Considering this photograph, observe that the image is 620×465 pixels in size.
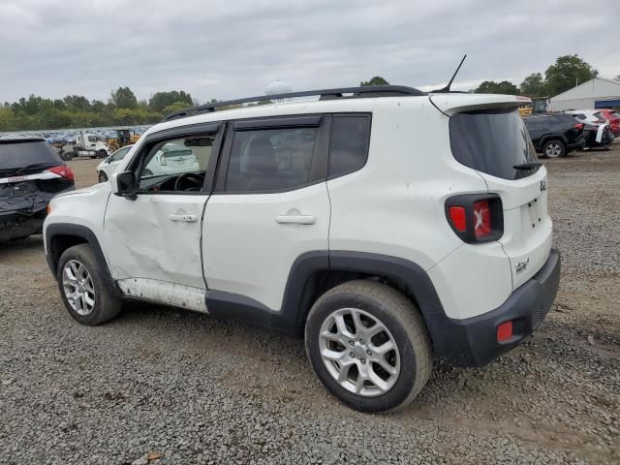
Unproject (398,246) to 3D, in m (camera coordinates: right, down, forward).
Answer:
(0.46, 0.07, 2.52)

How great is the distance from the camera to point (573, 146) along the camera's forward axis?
16703mm

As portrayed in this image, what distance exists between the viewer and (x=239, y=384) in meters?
3.26

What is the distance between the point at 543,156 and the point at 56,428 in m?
18.1

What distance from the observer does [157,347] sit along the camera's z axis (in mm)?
3875

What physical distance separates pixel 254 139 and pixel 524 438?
2.39 m

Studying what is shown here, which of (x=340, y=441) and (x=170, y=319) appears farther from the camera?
(x=170, y=319)

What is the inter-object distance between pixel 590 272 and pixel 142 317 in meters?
4.52

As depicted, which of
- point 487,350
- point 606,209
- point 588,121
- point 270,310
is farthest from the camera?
point 588,121

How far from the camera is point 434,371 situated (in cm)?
328

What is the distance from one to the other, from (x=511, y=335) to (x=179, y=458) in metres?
1.88

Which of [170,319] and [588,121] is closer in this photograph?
[170,319]

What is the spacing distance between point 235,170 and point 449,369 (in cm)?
200

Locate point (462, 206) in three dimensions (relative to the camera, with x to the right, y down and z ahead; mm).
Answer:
(763, -128, 2404)

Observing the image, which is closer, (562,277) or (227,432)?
(227,432)

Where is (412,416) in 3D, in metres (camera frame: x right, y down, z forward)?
(0.60, 1.08, 2.83)

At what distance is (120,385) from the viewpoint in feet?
10.8

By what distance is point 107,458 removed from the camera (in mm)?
2568

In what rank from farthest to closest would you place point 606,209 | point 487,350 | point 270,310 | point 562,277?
1. point 606,209
2. point 562,277
3. point 270,310
4. point 487,350

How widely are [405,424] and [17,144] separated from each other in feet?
22.6

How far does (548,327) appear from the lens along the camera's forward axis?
12.5 feet

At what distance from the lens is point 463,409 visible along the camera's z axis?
2867 millimetres

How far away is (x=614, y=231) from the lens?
6.59 metres
